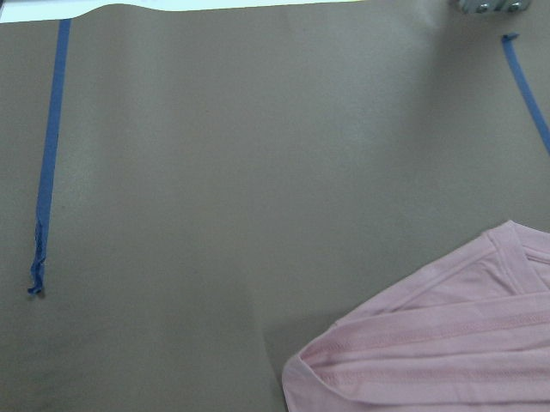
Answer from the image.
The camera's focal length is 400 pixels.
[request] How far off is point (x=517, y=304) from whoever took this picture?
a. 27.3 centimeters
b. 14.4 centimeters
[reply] a.
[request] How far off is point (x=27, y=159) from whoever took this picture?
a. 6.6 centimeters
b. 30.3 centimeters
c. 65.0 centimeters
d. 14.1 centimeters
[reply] b.
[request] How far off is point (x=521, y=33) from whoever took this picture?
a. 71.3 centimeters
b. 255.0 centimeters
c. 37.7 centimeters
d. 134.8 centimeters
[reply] c.
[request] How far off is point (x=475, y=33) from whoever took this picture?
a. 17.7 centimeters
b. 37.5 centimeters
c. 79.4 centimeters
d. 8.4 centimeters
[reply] b.
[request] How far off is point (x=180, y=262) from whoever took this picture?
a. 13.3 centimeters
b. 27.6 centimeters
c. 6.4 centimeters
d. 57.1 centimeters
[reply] b.
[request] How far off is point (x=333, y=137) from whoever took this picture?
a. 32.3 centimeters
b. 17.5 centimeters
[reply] a.
